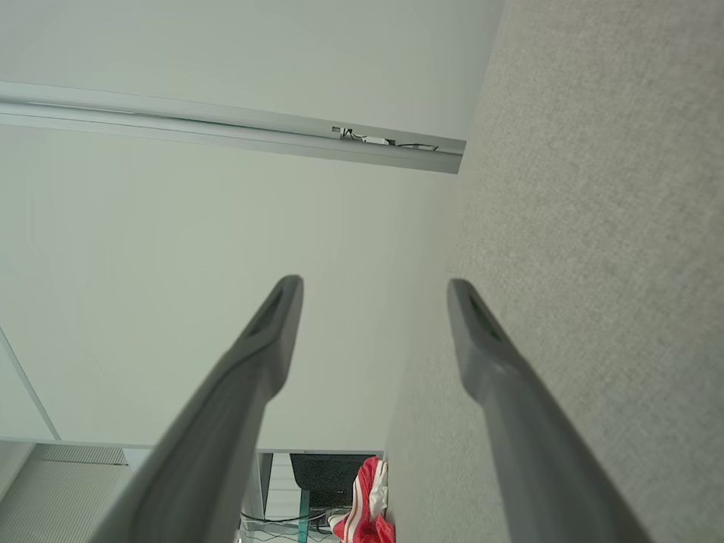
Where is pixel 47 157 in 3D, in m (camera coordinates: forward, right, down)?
(0.636, -0.541, -0.196)

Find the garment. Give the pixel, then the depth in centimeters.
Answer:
(366, 505), 58.4 centimeters

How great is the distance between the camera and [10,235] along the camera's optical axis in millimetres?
714

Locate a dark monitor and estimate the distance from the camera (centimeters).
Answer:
(324, 474), 187.6 centimeters

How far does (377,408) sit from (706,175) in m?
1.05

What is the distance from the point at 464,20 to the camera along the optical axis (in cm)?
54.5

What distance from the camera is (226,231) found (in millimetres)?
725

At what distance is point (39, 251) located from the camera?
736 millimetres

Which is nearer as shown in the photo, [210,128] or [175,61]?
[175,61]

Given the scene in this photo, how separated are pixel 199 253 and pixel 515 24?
678mm

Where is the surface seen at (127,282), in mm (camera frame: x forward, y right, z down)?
(783, -490, 23)

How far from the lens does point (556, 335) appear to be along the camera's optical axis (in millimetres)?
179

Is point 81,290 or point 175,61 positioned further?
point 81,290

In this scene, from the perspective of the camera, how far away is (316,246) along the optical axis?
0.75m

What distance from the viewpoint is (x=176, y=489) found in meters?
0.06

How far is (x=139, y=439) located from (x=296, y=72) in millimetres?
1087

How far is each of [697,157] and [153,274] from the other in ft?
2.81

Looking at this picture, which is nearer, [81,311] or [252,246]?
[252,246]

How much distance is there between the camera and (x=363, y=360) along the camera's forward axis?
3.109 ft
